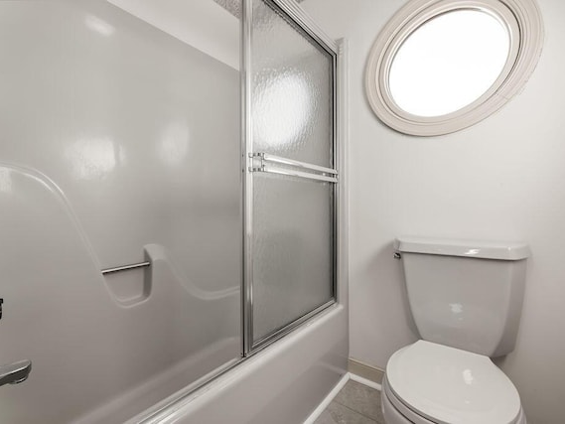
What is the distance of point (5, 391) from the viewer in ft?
3.35

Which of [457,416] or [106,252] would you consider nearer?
[457,416]

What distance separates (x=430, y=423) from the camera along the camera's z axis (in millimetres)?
803

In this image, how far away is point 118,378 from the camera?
51.9 inches

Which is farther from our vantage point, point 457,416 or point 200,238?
point 200,238

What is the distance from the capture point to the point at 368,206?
5.26ft

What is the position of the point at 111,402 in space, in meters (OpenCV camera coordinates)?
(-0.75, 0.83, 1.29)

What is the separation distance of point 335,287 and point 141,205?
1.12 meters

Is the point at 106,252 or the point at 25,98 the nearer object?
the point at 25,98

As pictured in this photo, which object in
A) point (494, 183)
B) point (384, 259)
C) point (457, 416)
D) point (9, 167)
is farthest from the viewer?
point (384, 259)

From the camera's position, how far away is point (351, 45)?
1649 mm

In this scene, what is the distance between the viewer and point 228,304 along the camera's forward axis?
1870mm

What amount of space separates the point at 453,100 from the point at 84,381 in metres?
2.05

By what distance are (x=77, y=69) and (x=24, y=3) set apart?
25 centimetres

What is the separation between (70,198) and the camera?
1.24 metres

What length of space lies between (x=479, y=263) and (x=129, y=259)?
155 centimetres

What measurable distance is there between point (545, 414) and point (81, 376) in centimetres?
188

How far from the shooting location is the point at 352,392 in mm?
1521

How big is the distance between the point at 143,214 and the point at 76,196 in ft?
0.99

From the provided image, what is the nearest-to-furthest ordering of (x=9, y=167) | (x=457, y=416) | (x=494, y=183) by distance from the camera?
(x=457, y=416) < (x=9, y=167) < (x=494, y=183)

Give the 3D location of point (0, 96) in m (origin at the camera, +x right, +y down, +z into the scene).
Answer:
(-1.03, -0.42, 1.07)

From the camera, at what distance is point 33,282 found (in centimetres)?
108

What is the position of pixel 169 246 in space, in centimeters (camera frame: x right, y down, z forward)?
(-61, 19, 159)
